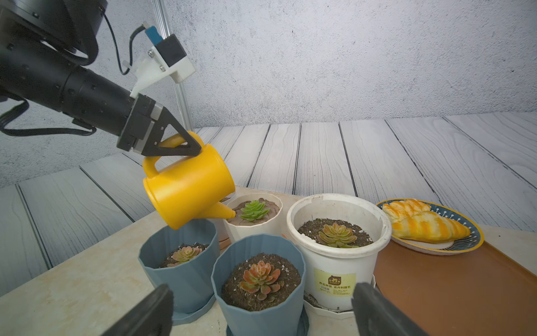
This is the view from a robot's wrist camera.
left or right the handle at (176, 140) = left
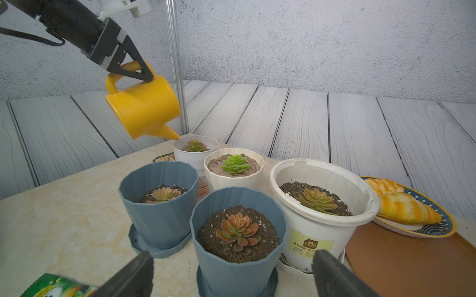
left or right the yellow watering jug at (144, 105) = left
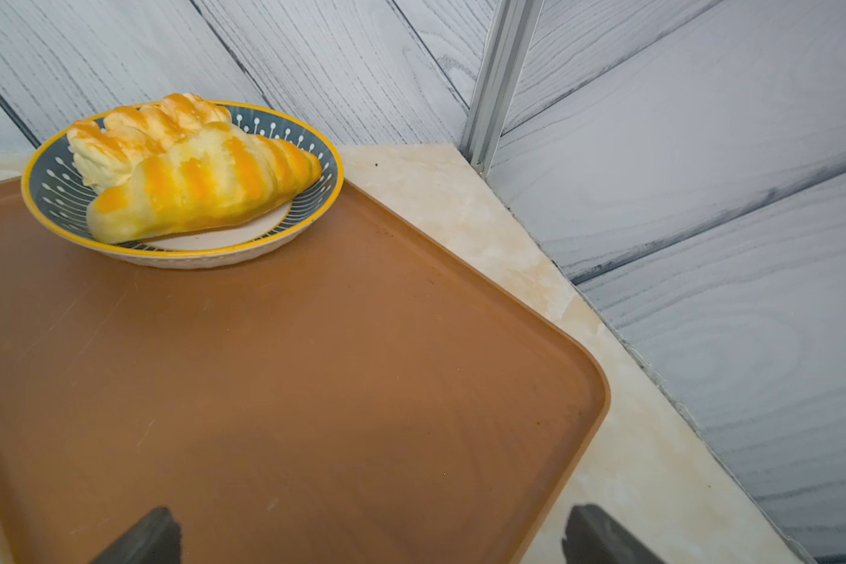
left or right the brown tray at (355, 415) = left
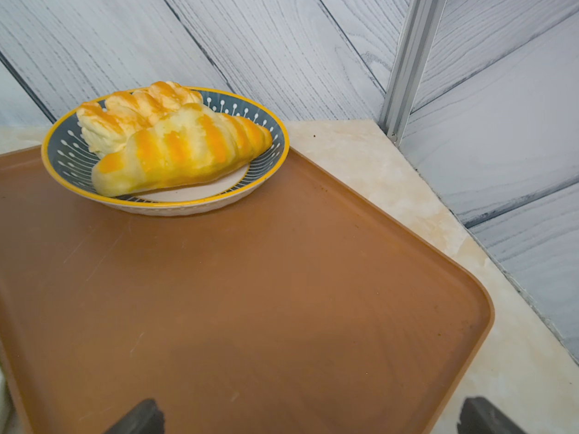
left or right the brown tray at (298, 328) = left
